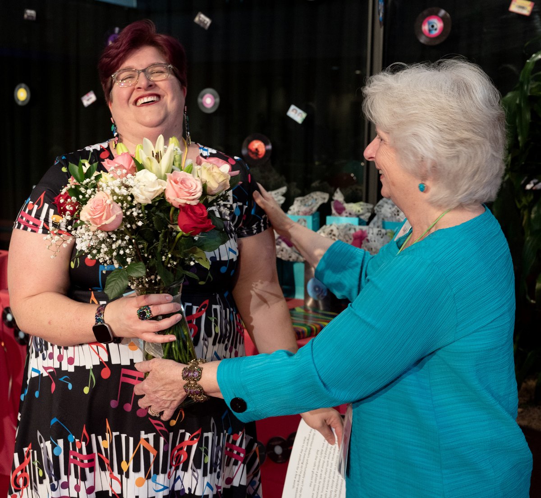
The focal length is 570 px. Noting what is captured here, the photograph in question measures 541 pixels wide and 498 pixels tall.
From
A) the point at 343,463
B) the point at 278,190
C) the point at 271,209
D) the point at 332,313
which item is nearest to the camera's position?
the point at 343,463

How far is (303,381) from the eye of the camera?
110 cm

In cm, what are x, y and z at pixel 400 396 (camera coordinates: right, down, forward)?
(26, 30, 115)

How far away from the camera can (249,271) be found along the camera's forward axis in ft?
5.17

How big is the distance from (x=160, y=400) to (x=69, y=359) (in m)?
0.28

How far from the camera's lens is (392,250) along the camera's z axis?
146cm

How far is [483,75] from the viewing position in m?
1.18

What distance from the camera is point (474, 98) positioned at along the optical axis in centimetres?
112

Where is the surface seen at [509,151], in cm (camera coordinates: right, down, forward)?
(128, -52, 305)

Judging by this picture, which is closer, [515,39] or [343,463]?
[343,463]

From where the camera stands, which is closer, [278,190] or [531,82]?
[531,82]

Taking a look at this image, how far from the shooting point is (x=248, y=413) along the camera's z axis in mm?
1155

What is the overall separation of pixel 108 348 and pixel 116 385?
0.30 ft

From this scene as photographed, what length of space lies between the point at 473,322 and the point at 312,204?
228 centimetres

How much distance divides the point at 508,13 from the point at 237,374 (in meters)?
3.69

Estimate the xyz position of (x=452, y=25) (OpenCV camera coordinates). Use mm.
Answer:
(1254, -1544, 3914)

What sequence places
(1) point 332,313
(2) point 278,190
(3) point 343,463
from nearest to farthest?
(3) point 343,463
(1) point 332,313
(2) point 278,190

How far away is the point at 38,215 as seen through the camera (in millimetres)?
1329

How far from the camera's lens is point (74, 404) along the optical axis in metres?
1.36

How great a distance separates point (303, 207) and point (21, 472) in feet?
7.14

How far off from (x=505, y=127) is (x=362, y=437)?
731mm

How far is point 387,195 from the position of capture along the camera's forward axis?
129cm

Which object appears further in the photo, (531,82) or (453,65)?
(531,82)
